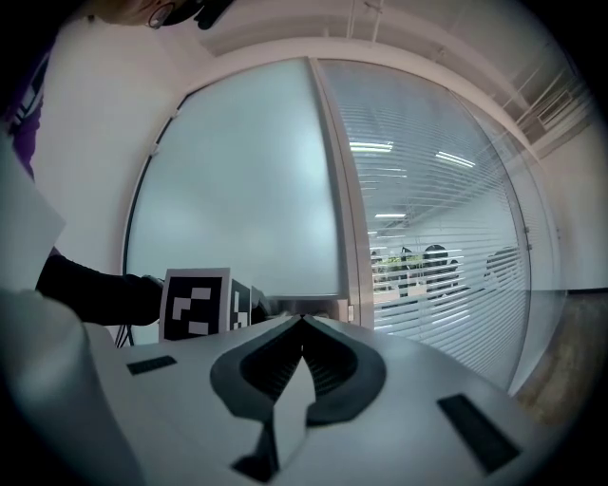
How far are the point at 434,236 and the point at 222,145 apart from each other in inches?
29.44

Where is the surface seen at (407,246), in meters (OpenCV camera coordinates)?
(0.259, 0.002, 0.316)

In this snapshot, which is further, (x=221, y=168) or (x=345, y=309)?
(x=221, y=168)

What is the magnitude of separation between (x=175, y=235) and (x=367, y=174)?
0.613 meters

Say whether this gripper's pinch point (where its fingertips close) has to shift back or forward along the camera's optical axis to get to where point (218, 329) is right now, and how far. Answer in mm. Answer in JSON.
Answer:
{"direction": "back", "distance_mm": 21}

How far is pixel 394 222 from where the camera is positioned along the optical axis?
32.7 centimetres

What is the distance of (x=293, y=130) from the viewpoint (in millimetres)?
406

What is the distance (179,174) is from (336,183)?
0.586m

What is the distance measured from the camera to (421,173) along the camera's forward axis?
1.139 ft

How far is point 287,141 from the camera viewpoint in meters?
0.398

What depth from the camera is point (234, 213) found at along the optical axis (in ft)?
1.209

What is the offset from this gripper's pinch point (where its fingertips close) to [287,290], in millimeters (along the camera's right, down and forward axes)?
(-32, 54, 223)

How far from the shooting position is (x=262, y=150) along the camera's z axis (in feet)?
1.308

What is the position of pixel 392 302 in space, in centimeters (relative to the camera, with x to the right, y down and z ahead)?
(21.0, 13.4, 29.6)

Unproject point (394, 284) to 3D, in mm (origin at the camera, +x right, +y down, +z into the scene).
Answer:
(216, 92, 302)

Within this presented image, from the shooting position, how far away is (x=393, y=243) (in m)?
0.318

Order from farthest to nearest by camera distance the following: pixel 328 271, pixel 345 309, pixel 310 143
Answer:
pixel 310 143, pixel 328 271, pixel 345 309

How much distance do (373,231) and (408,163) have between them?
273 millimetres

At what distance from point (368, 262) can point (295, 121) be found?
522 millimetres

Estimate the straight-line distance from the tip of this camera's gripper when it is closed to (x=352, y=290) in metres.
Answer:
0.223

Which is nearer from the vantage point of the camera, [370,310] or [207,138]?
[370,310]

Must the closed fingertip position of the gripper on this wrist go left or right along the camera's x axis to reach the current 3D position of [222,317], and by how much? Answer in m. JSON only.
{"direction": "left", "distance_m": 0.052}

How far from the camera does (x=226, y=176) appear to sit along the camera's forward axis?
39.2 cm

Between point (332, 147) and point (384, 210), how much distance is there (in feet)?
0.759

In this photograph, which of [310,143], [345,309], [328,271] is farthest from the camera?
[310,143]

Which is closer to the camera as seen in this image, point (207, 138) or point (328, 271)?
point (328, 271)

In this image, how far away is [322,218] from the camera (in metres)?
0.350
